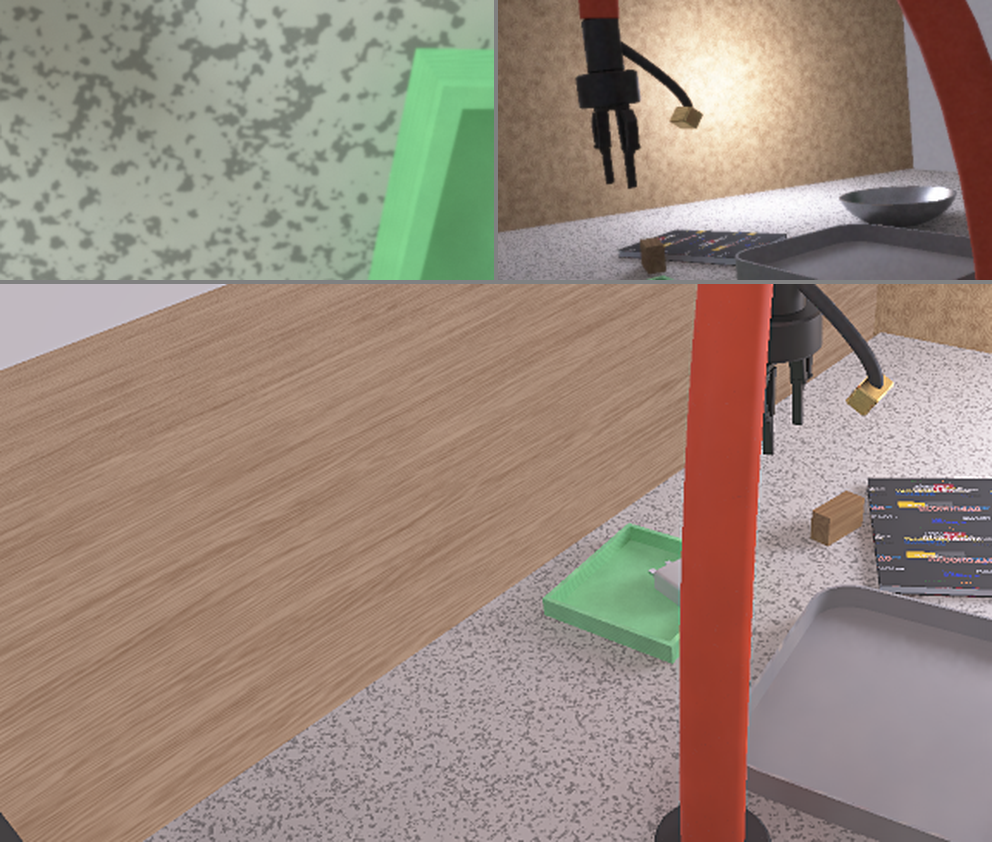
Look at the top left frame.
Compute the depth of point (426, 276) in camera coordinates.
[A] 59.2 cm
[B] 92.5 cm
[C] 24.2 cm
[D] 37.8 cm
C
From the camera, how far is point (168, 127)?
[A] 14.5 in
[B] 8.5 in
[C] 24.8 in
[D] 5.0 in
B
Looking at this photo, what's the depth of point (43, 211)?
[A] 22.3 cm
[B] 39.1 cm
A
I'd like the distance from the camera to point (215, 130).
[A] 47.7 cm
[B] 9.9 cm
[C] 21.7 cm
C
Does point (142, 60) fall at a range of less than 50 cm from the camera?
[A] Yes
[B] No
A
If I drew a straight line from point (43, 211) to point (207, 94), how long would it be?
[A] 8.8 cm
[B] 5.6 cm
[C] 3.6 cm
B
